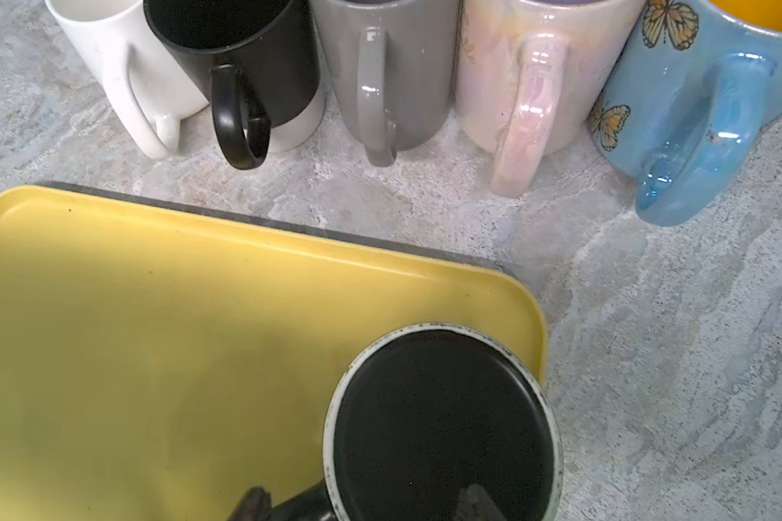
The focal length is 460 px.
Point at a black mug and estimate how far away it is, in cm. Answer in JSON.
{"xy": [442, 456], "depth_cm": 15.3}
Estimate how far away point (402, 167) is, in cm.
30.6
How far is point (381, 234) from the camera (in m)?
0.29
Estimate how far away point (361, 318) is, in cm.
27.0
